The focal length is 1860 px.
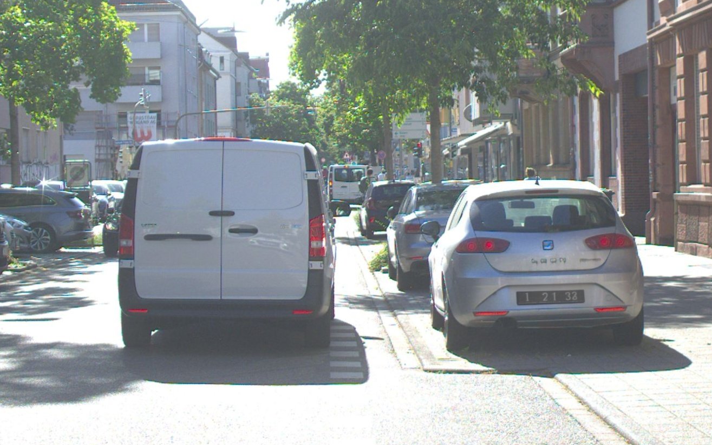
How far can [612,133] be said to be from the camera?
4452 centimetres

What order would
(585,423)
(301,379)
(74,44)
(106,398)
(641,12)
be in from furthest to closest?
1. (74,44)
2. (641,12)
3. (301,379)
4. (106,398)
5. (585,423)

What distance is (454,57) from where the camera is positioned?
28777 millimetres

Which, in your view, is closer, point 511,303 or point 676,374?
point 676,374

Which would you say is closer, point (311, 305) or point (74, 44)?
point (311, 305)

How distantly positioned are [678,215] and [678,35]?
345 centimetres

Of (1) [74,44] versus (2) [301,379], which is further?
(1) [74,44]

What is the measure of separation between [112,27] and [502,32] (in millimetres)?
19697

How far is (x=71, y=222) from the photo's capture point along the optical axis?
41.6m

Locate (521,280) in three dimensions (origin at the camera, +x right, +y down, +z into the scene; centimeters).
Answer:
(138, 48, 1557)

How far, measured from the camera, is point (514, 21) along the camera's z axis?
3107cm

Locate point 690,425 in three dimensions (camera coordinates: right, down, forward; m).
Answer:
(2.01, 1.21, 11.18)

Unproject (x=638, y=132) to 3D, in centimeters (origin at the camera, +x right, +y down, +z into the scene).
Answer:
(623, -196, 4086)

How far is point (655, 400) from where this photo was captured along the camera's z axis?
12.4 m

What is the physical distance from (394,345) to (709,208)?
1598 centimetres

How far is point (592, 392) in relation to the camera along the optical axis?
12918mm

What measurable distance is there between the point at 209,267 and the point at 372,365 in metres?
1.63

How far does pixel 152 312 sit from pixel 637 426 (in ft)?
18.2

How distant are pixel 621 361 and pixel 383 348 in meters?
2.50

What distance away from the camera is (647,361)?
15.0 m

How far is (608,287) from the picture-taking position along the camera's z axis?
1559 cm

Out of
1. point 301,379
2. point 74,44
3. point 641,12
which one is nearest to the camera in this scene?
point 301,379

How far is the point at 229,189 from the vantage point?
15.6 metres
